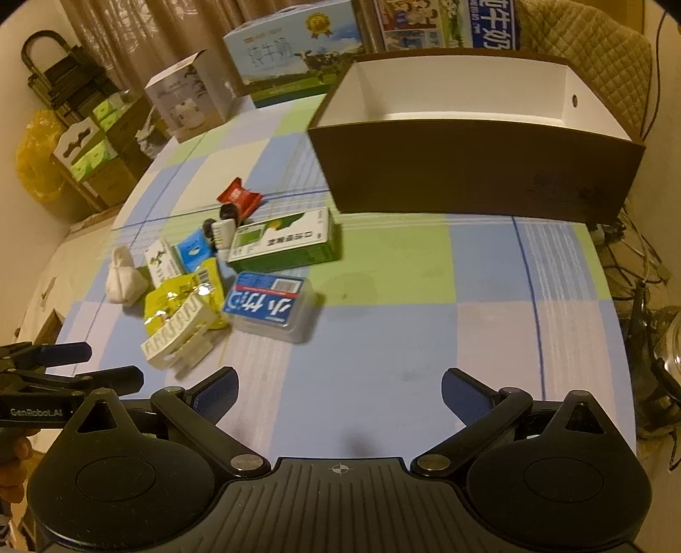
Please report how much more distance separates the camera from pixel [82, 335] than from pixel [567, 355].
Pixel [82, 335] is 175 millimeters farther back.
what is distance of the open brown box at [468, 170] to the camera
272 millimeters from the camera.
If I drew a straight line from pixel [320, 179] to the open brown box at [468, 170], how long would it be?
roughly 215 millimeters
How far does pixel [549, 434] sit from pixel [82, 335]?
576 millimeters
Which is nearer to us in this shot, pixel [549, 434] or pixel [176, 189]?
Should be pixel [549, 434].
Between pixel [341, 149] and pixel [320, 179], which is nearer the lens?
pixel [341, 149]
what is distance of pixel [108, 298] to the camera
I'd estimate 346 millimeters.
